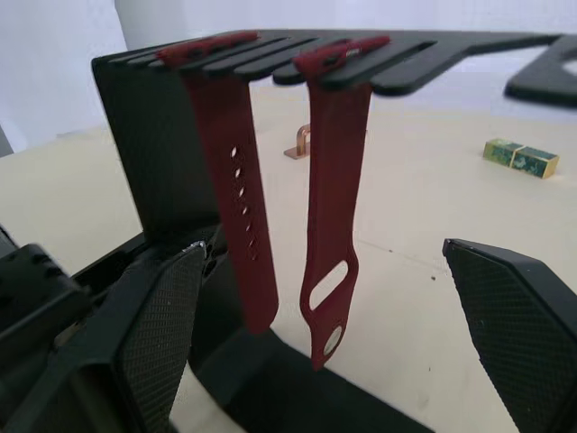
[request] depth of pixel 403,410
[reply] About 17.8 centimeters.
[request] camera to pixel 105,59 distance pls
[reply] About 8.9 centimeters.
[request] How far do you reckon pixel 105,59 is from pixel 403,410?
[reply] About 19.6 centimeters.
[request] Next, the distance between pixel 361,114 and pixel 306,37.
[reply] About 2.3 centimeters.
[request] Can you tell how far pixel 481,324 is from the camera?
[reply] About 8.4 centimeters.
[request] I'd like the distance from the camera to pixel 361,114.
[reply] About 9.0 centimeters.
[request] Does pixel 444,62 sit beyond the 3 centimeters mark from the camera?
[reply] Yes.
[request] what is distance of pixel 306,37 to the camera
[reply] About 8.7 centimeters.
